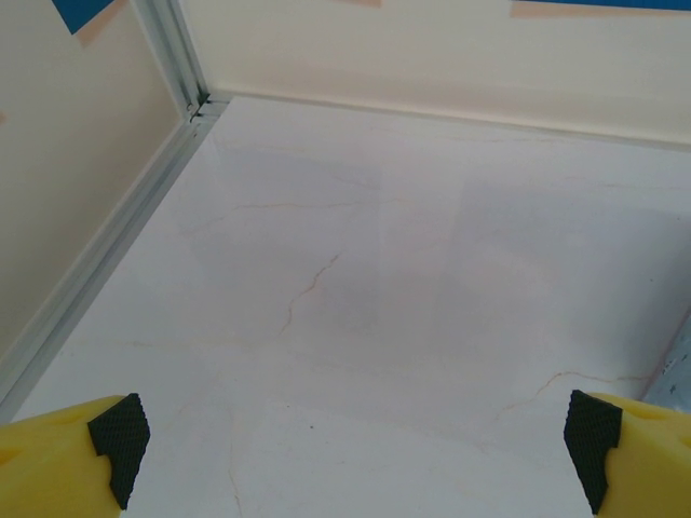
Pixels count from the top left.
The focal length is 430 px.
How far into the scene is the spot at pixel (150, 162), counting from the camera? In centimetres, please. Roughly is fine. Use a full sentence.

The camera sees the spot at pixel (150, 162) at a depth of 54 cm.

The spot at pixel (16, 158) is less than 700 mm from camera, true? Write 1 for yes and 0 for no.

1

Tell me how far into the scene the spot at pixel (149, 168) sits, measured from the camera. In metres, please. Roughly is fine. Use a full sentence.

In this image, the depth of the spot at pixel (149, 168) is roughly 0.52 m.

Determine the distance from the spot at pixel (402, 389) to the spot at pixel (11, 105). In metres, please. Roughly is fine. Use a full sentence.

Measured point to point, the spot at pixel (402, 389) and the spot at pixel (11, 105) are 0.41 m apart.

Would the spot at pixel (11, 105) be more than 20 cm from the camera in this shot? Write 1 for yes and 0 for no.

1

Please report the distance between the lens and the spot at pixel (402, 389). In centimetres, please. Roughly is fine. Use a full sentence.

Along the camera's viewing axis, the spot at pixel (402, 389) is 33 cm out.

